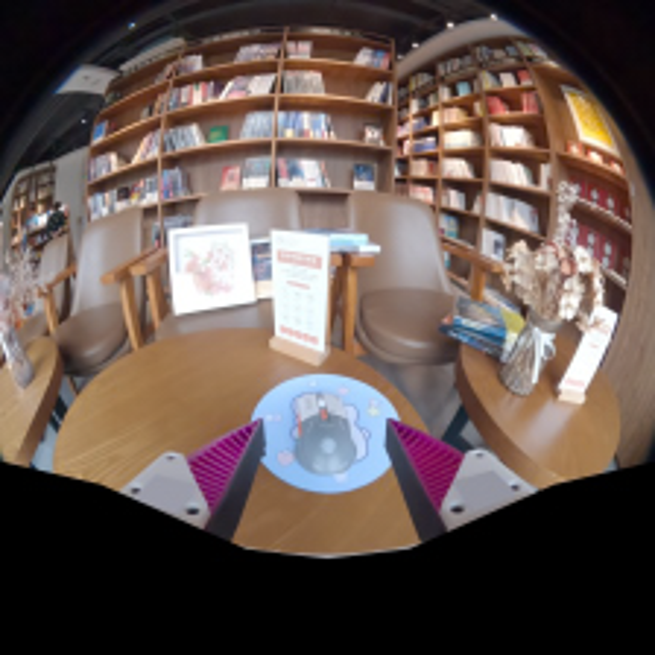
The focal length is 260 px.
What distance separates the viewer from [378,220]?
39.45 inches

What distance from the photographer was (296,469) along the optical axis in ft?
0.85

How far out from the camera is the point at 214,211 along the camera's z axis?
0.88m

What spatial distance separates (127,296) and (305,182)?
4.596 ft

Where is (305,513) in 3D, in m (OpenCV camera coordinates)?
(-0.023, 0.194, 0.213)

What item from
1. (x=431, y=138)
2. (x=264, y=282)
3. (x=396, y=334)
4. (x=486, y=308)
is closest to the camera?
(x=486, y=308)

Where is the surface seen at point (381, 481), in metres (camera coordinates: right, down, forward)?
(0.062, 0.177, 0.250)

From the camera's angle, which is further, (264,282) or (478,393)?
(264,282)

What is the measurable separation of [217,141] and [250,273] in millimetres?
1477

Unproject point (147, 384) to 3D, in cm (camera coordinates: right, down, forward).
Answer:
(-30.7, 9.9, 34.7)

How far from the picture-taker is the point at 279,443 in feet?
0.95

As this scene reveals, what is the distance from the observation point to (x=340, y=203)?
1934 mm

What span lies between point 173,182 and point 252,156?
2.126ft

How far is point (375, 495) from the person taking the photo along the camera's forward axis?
0.23 metres

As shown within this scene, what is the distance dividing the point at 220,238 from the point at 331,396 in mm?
695

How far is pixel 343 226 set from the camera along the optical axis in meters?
2.04

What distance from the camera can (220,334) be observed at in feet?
1.62

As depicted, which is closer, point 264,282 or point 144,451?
point 144,451

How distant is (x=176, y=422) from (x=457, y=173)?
9.680 feet

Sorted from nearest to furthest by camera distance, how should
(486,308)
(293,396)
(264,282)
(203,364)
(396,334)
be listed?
1. (293,396)
2. (203,364)
3. (486,308)
4. (396,334)
5. (264,282)

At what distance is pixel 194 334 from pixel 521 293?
0.60m

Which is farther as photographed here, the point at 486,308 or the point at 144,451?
the point at 486,308

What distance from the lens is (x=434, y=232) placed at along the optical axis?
1.06 meters
